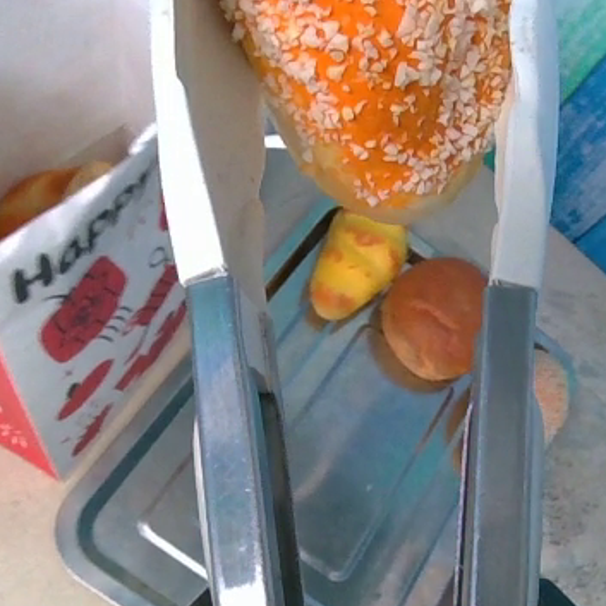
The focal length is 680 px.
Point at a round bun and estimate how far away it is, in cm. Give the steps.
Location: (435, 316)
Edges: (417, 376), (443, 257)
Size in pixels = √((443 − 417)² + (376 − 257)²) = 122 px
Physical size ≈ 9.4 cm
Distance from the camera = focal length × physical size / size in pixels = 680 × 9.4 / 122 = 52.4 cm
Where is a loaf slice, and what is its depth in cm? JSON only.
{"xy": [555, 397], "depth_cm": 49.5}
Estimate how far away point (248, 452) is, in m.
0.084
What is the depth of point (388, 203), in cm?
13.0
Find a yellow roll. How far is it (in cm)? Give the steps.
Location: (352, 261)
Edges: (316, 260), (391, 280)
Size in pixels = √((391 − 316)² + (280 − 260)²) = 78 px
Physical size ≈ 5.7 cm
Distance from the camera = focal length × physical size / size in pixels = 680 × 5.7 / 78 = 49.7 cm
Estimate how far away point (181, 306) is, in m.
0.410
